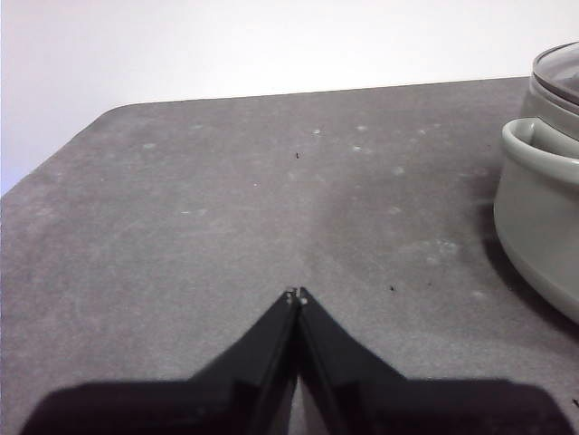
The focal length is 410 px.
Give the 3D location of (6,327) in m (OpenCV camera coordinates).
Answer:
(-0.211, 0.080, 0.300)

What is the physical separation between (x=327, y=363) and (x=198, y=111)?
66.2 centimetres

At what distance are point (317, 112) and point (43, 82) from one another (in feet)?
1.547

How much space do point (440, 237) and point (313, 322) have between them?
0.275m

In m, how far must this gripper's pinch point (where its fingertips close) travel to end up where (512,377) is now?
0.175

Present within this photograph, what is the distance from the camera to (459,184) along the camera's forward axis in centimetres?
42.6

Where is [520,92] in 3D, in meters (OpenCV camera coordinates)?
(0.353, -0.197, 0.651)

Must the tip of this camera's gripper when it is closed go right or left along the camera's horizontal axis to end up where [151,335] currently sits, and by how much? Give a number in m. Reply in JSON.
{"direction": "left", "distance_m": 0.099}

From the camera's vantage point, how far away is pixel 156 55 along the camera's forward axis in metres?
0.696

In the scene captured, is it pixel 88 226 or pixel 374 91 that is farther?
pixel 374 91

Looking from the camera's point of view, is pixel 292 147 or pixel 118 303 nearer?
pixel 118 303

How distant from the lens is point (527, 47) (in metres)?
0.721

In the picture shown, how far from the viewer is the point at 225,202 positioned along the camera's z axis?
42.7cm

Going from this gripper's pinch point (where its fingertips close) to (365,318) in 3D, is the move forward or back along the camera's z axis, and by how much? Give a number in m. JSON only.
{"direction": "forward", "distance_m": 0.149}

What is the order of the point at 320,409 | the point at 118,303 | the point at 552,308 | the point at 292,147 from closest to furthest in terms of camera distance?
the point at 320,409 < the point at 552,308 < the point at 118,303 < the point at 292,147

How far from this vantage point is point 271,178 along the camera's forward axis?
18.43 inches

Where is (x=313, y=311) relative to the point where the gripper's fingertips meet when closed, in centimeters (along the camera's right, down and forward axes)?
(0.5, -0.2, -2.1)

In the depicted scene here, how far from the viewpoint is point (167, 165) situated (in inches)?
20.35

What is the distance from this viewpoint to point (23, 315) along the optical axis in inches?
12.15

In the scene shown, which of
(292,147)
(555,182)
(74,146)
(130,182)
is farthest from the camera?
(74,146)

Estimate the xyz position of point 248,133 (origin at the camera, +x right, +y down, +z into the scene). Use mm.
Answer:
(-69, -121, 590)

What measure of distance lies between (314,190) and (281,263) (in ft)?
0.402

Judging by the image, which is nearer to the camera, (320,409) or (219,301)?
(320,409)

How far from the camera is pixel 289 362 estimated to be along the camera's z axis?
0.358ft

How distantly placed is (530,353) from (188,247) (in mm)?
269

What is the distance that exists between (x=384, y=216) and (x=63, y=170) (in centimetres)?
40.7

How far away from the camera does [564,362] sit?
241mm
